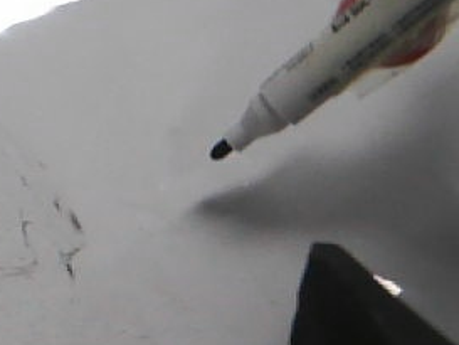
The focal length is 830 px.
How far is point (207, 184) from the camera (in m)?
0.26
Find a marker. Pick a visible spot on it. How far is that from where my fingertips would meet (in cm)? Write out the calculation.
Where the fingertips would meet: pixel (106, 298), depth ≈ 11.6 cm
Marker: pixel (384, 21), depth ≈ 21.7 cm
Forward = object depth − fingertip depth = 21.7 − 11.6 = 10.1 cm
Right of the fingertips ≈ 7.2 cm
Down from the fingertips ≈ -4.4 cm
Distance = √(forward² + right² + down²) = √(10.1² + 7.2² + (-4.4)²) = 13.2 cm
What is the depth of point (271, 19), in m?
0.30
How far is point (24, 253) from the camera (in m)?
0.23
